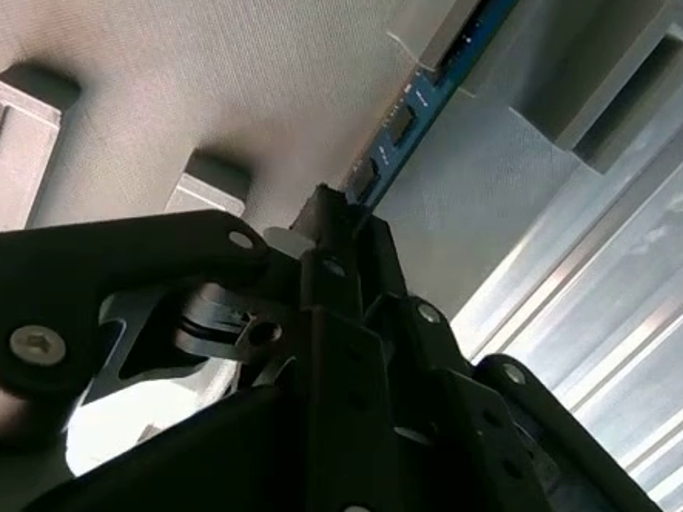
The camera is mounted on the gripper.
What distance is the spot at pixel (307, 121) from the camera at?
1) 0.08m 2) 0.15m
2)
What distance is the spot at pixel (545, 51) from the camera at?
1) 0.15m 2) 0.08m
1)
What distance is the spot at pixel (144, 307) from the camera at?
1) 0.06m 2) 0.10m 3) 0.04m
2)
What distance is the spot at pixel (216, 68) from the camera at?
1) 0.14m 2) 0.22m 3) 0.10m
1)
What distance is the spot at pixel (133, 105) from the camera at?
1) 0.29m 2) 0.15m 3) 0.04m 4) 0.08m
2)
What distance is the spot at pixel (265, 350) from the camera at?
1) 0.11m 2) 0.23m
1)
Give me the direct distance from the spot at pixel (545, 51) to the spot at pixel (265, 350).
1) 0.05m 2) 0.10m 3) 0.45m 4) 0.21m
2)
